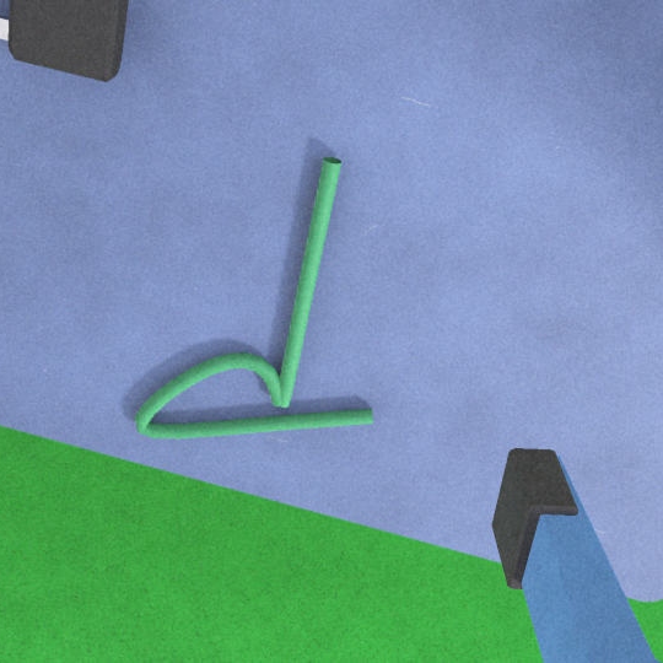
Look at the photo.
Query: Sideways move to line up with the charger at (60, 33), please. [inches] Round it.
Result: left by 2
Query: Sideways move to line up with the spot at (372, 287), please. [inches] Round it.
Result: right by 2
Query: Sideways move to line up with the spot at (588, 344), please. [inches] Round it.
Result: right by 5
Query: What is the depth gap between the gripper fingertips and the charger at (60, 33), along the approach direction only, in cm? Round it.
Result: 15
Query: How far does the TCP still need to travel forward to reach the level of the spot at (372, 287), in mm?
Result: 165
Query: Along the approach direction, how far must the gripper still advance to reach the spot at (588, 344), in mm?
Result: 163
